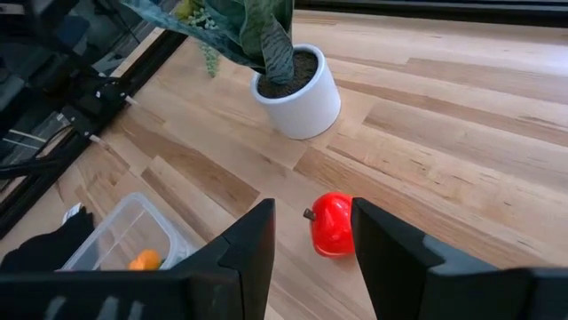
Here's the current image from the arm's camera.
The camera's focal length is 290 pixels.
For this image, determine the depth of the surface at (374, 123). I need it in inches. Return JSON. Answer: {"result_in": 13.5}
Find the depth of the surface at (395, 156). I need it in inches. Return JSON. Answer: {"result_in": 12.3}
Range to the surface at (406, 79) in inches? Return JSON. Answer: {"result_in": 14.1}
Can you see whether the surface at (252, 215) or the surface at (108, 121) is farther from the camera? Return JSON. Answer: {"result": "surface at (108, 121)"}
